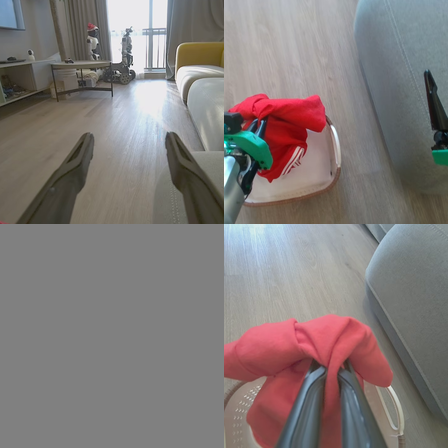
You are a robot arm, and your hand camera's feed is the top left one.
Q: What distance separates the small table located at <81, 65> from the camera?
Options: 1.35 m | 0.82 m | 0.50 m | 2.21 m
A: 2.21 m
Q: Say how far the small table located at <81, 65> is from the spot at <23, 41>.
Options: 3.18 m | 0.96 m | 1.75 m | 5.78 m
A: 0.96 m
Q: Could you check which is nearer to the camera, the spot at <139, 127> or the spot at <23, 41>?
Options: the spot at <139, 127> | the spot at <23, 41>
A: the spot at <139, 127>
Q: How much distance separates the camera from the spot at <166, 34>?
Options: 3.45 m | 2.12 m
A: 3.45 m
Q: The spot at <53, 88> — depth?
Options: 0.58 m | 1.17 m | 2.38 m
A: 2.38 m
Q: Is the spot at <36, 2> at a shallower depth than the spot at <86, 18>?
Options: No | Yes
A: Yes
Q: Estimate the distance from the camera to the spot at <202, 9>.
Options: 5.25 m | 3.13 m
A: 3.13 m
